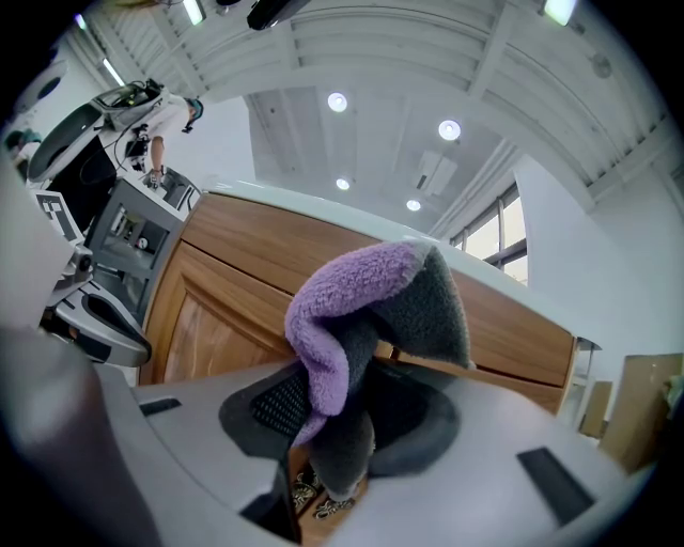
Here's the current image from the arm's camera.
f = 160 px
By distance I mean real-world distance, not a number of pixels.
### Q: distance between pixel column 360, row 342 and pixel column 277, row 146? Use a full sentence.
Measured point to point, pixel column 360, row 342 and pixel column 277, row 146 are 696 cm apart.

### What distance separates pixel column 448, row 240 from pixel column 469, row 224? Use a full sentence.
The estimated distance from pixel column 469, row 224 to pixel column 448, row 240 is 120 cm.

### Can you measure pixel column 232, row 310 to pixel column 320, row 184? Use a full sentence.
Measured in 3D, the distance from pixel column 232, row 310 to pixel column 320, row 184 is 691 cm.

